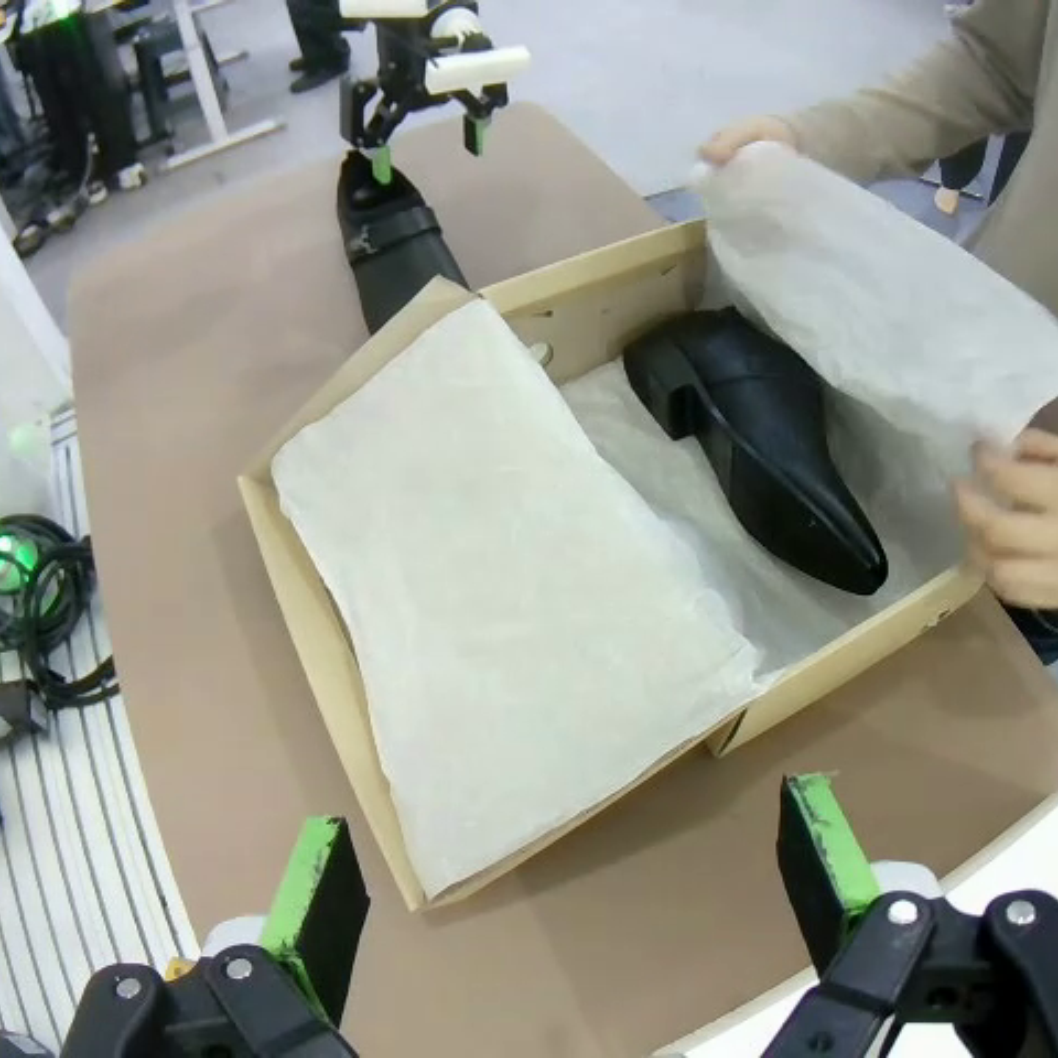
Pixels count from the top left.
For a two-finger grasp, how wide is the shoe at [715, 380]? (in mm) Somewhere near 87 mm.
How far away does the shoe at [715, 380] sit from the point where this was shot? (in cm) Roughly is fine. Somewhere near 53 cm.
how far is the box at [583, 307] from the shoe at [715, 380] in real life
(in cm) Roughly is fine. Best guess: 12 cm.
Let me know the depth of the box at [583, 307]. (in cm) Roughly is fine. I'd estimate 58 cm.
